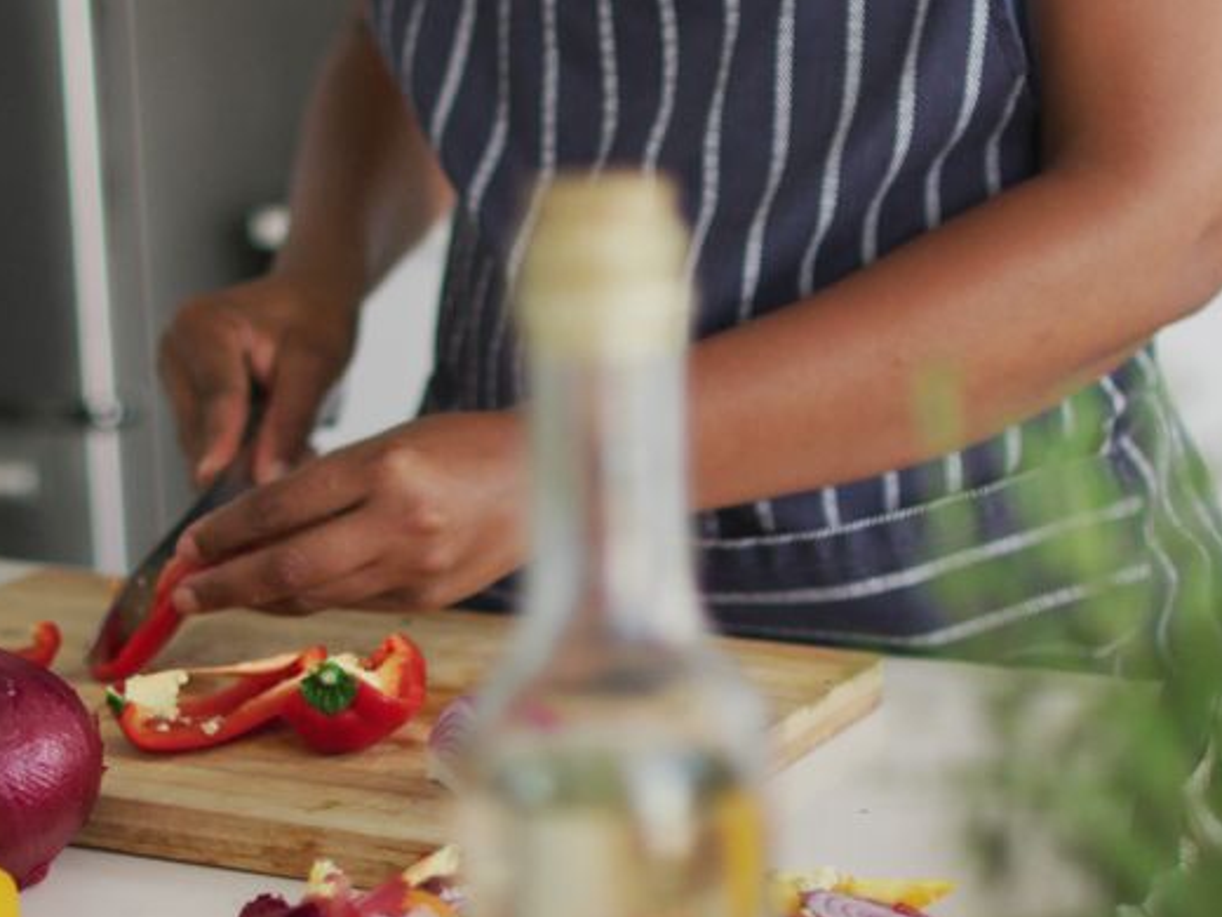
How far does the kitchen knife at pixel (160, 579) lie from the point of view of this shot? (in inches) Estimated at 58.3 inches.
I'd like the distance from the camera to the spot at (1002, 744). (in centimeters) Estimated at 80.1 centimeters.
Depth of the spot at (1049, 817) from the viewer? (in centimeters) About 79.9 centimeters.
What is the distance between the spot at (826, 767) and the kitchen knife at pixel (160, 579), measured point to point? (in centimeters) About 25.9 centimeters, straight-line.
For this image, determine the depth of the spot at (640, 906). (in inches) That's 31.9 inches.
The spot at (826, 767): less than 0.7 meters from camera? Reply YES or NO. NO
